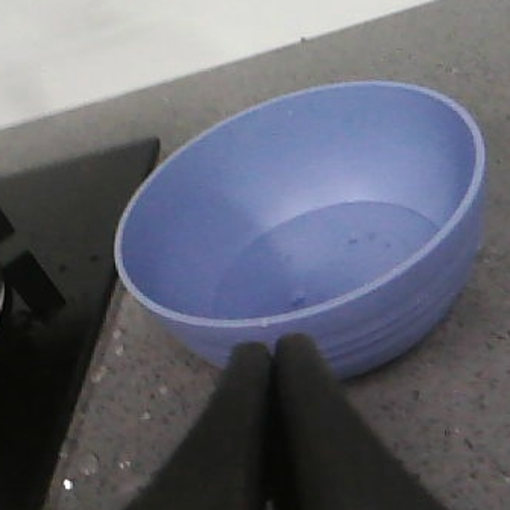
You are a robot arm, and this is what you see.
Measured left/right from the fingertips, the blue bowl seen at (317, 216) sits 2.3 centimetres right.
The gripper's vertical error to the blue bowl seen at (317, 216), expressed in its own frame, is 6.8 centimetres down.
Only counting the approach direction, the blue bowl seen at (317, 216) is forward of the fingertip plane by 23.8 centimetres.
